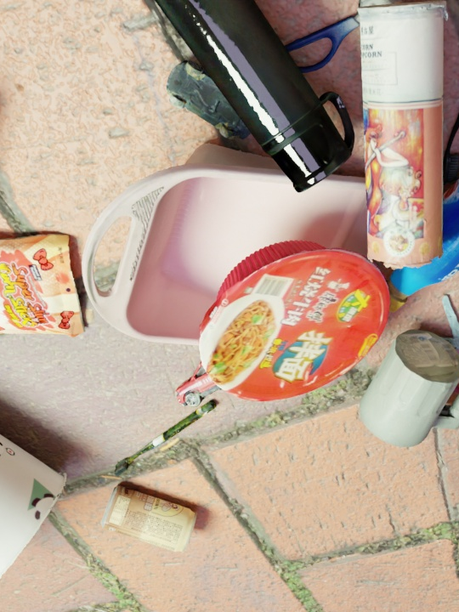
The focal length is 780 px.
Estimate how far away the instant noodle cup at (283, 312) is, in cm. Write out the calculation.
Edge pixels: (201, 323), (386, 322)
Actual size across the view ≈ 18.1 cm
Size in the image = √((386 − 201)² + (323 − 322)²) = 185 px
Distance from the camera = focal length × actual size / size in the image = 780 × 18.1 / 185 = 76.3 cm
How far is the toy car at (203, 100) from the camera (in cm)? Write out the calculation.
Edge pixels: (171, 70), (244, 138)
Actual size across the view ≈ 9.2 cm
Size in the image = √((244 − 171)² + (138 − 70)²) = 100 px
Distance from the camera = focal length × actual size / size in the image = 780 × 9.2 / 100 = 71.8 cm
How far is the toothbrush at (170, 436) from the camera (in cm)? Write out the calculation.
Edge pixels: (111, 474), (216, 400)
Actual size across the view ≈ 16.1 cm
Size in the image = √((216 − 111)² + (474 − 400)²) = 128 px
Distance from the camera = focal length × actual size / size in the image = 780 × 16.1 / 128 = 98.1 cm
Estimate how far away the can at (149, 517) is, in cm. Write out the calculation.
Edge pixels: (107, 504), (191, 533)
Actual size across the view ≈ 11.8 cm
Size in the image = √((191 − 107)² + (533 − 504)²) = 89 px
Distance from the camera = focal length × actual size / size in the image = 780 × 11.8 / 89 = 103.4 cm
